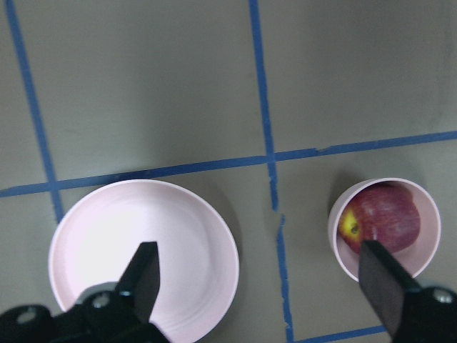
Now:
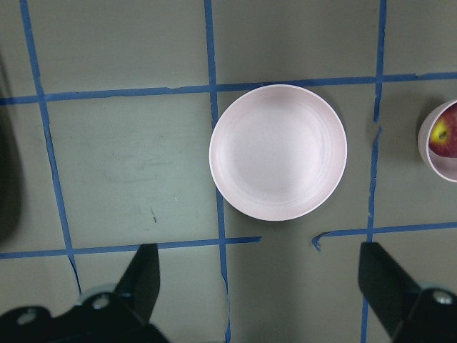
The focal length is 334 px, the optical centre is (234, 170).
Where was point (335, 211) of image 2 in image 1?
[240, 326]
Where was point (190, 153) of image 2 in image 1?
[31, 272]
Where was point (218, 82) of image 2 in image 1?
[58, 178]
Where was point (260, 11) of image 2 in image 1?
[103, 86]
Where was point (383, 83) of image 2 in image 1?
[277, 162]
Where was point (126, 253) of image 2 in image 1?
out of view
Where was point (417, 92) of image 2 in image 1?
[322, 169]
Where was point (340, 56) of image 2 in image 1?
[216, 133]
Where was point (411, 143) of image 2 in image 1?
[325, 232]
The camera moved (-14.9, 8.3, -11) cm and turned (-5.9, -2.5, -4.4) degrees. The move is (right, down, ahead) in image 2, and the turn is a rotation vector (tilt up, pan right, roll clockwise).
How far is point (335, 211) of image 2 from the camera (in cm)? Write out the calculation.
Same point in image 1: (240, 326)
Lens distortion: small
Corrected for the turn = (240, 326) rotated by (5.9, 2.5, 4.4) degrees = (244, 287)
Disparity in x = 244 - 335 = -91 px
Pixels from centre = 244 - 234 = 10 px
Depth = (focal length × move right - pixels from centre × move ahead) / disparity = (334 × (-14.9) - 10 × (-11)) / (-91) = (-4976.6 - (-110)) / (-91) = -4866.6 / (-91) = 53.5 cm
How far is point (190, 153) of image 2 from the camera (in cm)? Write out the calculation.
Same point in image 1: (31, 272)
Lens distortion: small
Corrected for the turn = (31, 272) rotated by (5.9, 2.5, 4.4) degrees = (49, 219)
Disparity in x = 49 - 190 = -141 px
Pixels from centre = 49 - 234 = -185 px
Depth = (focal length × move right - pixels from centre × move ahead) / disparity = (334 × (-14.9) - (-185) × (-11)) / (-141) = (-4976.6 - 2035) / (-141) = -7011.6 / (-141) = 49.7 cm
